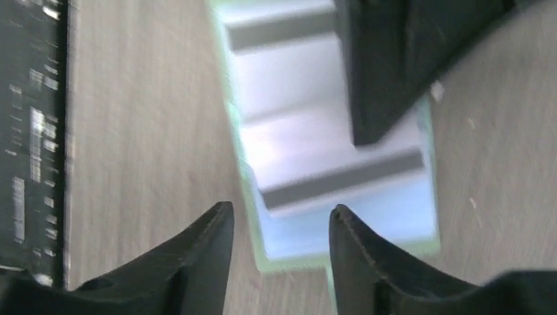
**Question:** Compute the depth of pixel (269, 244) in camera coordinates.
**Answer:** about 216 millimeters

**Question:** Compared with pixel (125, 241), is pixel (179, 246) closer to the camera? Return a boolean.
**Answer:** true

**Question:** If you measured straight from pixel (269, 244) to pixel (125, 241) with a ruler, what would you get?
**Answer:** about 86 millimeters

